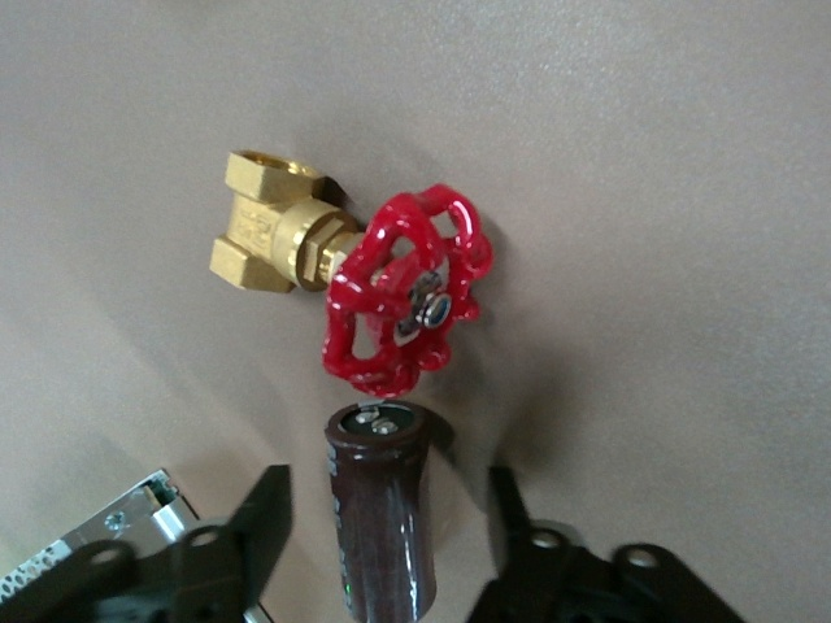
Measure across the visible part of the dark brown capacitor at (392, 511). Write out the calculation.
Actual size ≈ 2.6 cm
Edge pixels: (336, 513), (429, 511)
Size in pixels = √((429 - 336)² + (513 - 511)²) = 93 px
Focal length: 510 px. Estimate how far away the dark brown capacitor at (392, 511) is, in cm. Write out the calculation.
Distance from the camera = focal length · actual size / size in pixels = 510 · 2.6 / 93 = 14.3 cm
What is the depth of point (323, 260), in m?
0.127
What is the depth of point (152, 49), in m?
0.154
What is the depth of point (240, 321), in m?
0.170
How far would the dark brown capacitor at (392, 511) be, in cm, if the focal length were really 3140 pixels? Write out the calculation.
Distance from the camera = focal length · actual size / size in pixels = 3140 · 2.6 / 93 = 87.8 cm
